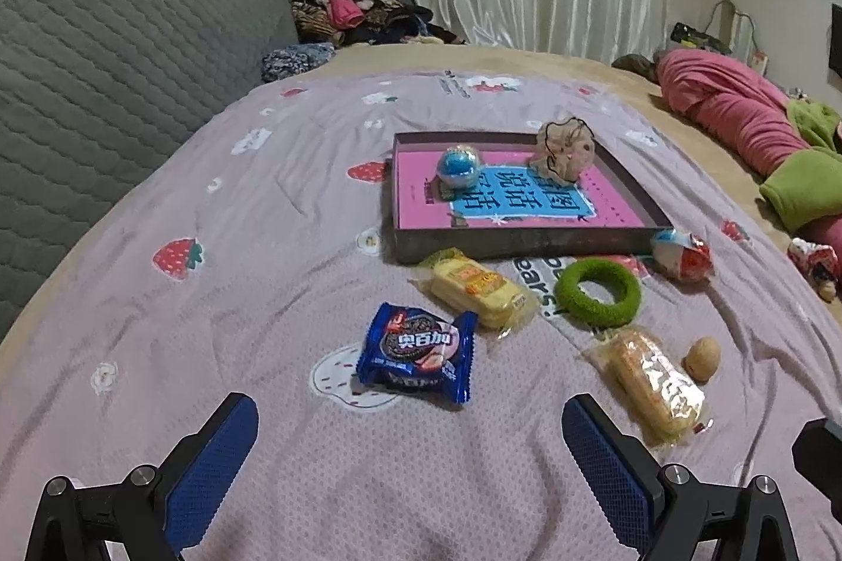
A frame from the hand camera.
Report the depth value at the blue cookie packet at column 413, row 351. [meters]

Estimated at 0.231 m.

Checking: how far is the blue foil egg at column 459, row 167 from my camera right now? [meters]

It's 0.384 m away.

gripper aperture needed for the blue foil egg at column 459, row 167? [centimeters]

I'd put it at 4.8 cm.

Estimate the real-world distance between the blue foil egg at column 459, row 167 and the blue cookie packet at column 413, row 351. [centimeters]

About 23.7 cm, straight-line.

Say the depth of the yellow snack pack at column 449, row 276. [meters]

Close to 0.285 m.

